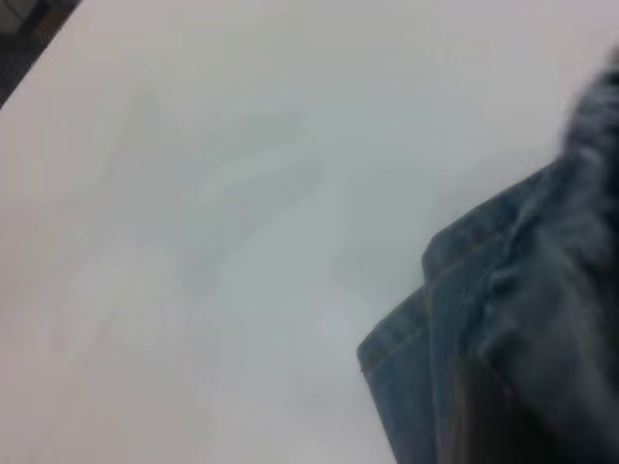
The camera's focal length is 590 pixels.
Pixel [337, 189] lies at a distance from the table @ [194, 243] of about 10.7 cm.
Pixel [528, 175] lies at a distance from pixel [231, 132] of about 20.5 cm.
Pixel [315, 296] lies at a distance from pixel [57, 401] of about 20.8 cm.
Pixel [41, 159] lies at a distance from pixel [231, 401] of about 32.5 cm.
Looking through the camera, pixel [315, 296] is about 31.4 cm away.
